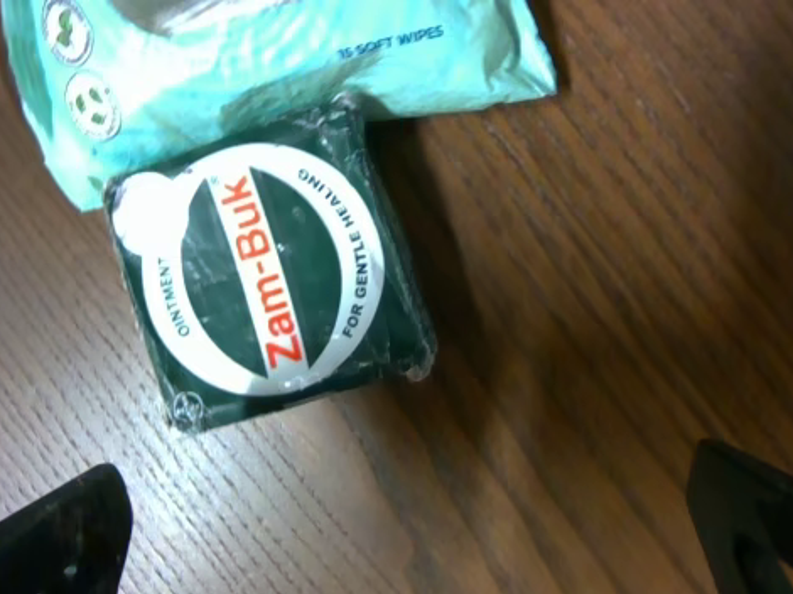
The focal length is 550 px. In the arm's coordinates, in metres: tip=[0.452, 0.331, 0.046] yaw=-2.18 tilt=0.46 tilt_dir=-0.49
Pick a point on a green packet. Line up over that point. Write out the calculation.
Green packet: at (258, 237)
Where the gripper would land: (406, 439)
Offset right in the picture ≈ -0.032 m
Offset up in the picture ≈ 0.050 m
Picture right, in the arm's axes = (cos(yaw), sin(yaw)) = (cos(-2.18), sin(-2.18)) = (-0.572, -0.820)
Picture up, in the arm's axes = (-sin(yaw), cos(yaw)) = (0.820, -0.572)
Move = offset right × picture right + offset up × picture up = -0.032 × (-0.572, -0.820) + 0.050 × (0.820, -0.572) = (0.059, -0.002) m
Goal = tip + move = (0.452, 0.331) + (0.059, -0.002) = (0.511, 0.329) m
Length of the move = √(0.059² + (-0.002)²) = 0.059 m
Lined up already (within 0.02 m)? 0.059 ≥ 0.02, so no
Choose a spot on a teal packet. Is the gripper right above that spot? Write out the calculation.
Teal packet: at (151, 76)
Where the gripper would land: (406, 439)
Offset right in the picture ≈ -0.051 m
Offset up in the picture ≈ 0.080 m
Picture right, in the arm's axes = (cos(yaw), sin(yaw)) = (cos(-2.18), sin(-2.18)) = (-0.572, -0.820)
Picture up, in the arm's axes = (-sin(yaw), cos(yaw)) = (0.820, -0.572)
Move = offset right × picture right + offset up × picture up = -0.051 × (-0.572, -0.820) + 0.080 × (0.820, -0.572) = (0.095, -0.004) m
Goal = tip + move = (0.452, 0.331) + (0.095, -0.004) = (0.547, 0.327) m
Length of the move = √(0.095² + (-0.004)²) = 0.095 m
Lined up (within 0.02 m)? 0.095 ≥ 0.02, so no
